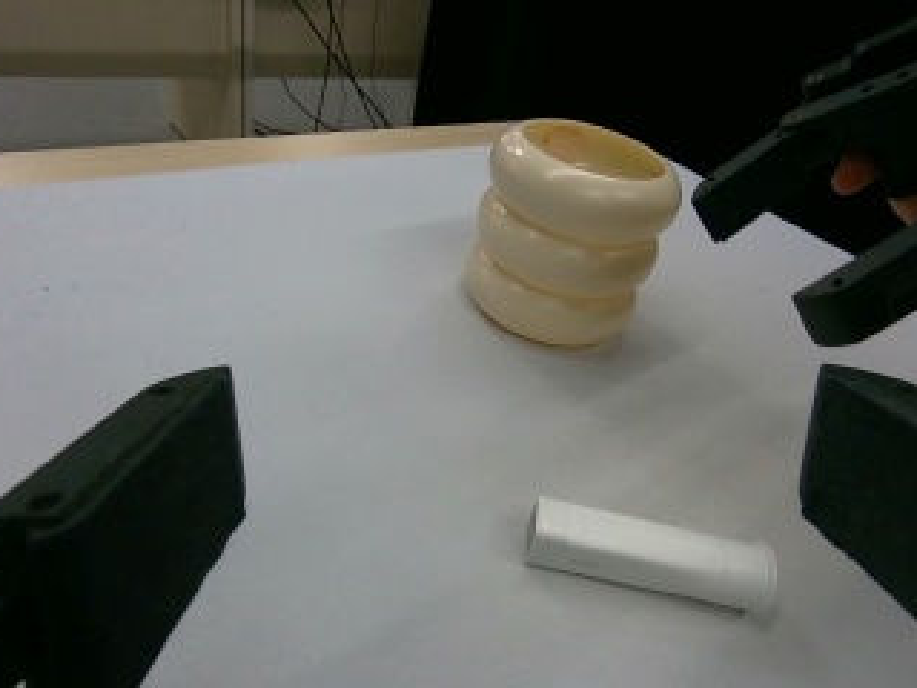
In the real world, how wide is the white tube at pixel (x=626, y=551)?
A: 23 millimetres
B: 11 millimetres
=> A: 23 millimetres
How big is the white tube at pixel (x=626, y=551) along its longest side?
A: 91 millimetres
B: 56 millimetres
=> A: 91 millimetres
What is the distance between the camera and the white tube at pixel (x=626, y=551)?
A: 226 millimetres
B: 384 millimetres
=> A: 226 millimetres
